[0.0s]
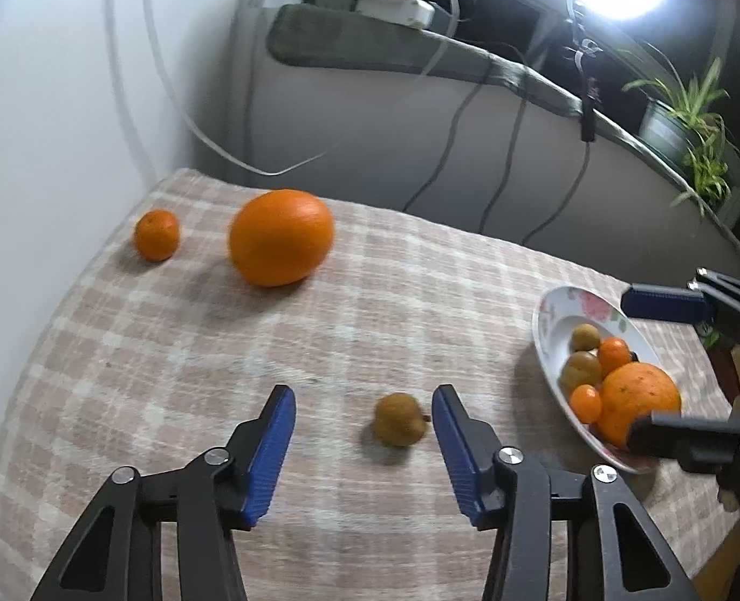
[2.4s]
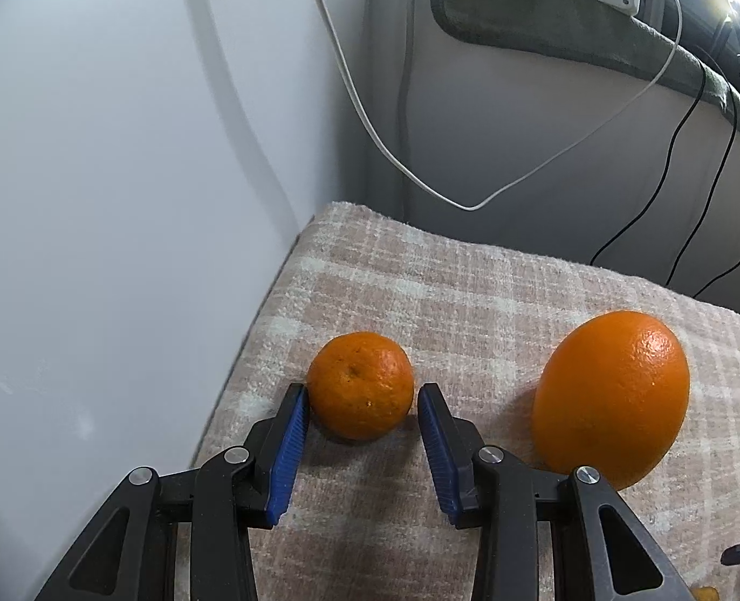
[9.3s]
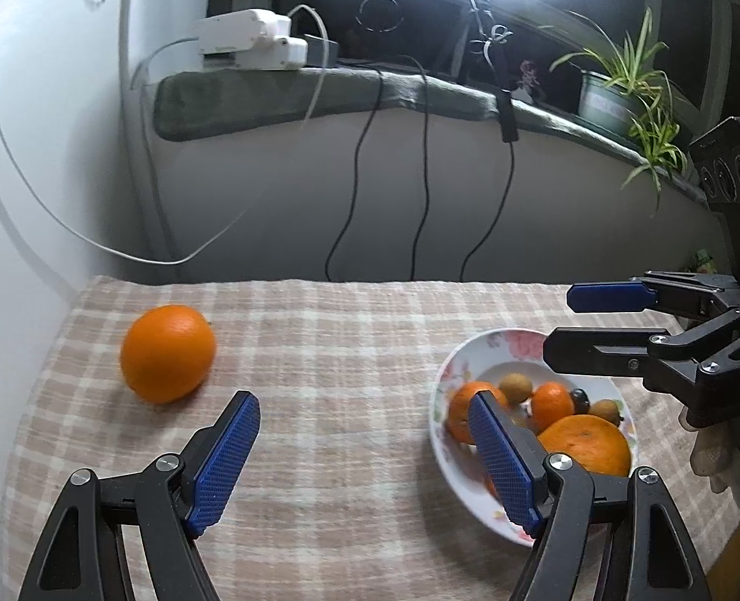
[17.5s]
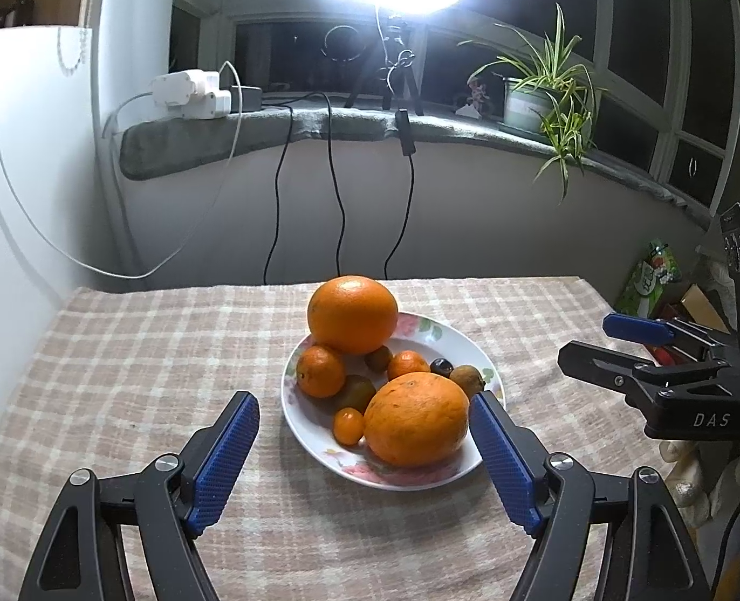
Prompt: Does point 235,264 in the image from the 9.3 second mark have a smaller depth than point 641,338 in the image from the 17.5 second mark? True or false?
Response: false

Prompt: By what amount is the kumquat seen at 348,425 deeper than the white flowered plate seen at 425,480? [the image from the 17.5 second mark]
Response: around 0.033 m

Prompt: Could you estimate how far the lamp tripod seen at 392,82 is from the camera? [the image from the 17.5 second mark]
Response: around 0.427 m

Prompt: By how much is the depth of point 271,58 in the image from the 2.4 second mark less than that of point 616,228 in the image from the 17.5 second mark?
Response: 0.496 m

